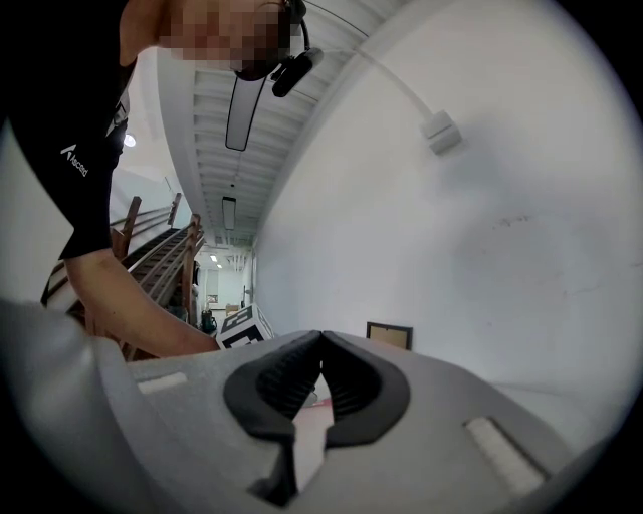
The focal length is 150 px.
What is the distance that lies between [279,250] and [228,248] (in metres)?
3.726

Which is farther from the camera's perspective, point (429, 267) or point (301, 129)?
point (301, 129)

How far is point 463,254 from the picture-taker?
0.257 meters

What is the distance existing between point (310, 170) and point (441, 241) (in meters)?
0.993

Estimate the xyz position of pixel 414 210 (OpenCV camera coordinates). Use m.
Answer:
(0.251, -0.125, 0.370)

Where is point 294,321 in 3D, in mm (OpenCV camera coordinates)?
(-204, 480, 1033)

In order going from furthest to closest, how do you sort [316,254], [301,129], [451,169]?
[301,129] → [316,254] → [451,169]

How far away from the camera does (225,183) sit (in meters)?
2.105

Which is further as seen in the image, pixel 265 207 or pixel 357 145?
pixel 265 207

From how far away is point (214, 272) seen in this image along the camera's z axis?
418.8 centimetres

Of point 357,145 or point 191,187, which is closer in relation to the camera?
point 357,145

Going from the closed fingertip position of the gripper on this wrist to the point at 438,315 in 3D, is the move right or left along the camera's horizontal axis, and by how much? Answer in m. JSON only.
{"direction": "right", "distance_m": 0.276}

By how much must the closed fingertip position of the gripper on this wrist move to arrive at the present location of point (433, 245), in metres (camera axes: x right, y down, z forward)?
(0.276, -0.078, 0.214)

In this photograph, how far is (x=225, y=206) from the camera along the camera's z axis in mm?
2178

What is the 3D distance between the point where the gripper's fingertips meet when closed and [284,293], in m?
1.245

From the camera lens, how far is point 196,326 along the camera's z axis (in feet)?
8.465

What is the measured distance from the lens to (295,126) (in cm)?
134.2

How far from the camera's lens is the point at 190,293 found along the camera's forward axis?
2.169 meters

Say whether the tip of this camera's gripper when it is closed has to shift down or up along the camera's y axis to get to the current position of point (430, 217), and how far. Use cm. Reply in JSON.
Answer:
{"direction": "up", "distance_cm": 15.0}

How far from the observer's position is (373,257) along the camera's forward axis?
0.488 m

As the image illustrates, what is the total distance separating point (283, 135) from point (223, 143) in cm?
76.8

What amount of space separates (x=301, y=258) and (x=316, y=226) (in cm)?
26.4

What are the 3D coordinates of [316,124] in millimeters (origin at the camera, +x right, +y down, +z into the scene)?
(-51, -1084, 1020)

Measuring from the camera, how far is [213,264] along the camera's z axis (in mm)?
4222

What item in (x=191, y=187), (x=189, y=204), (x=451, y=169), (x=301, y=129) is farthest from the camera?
(x=189, y=204)

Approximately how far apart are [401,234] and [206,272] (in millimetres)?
5377

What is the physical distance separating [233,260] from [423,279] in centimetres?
507.8
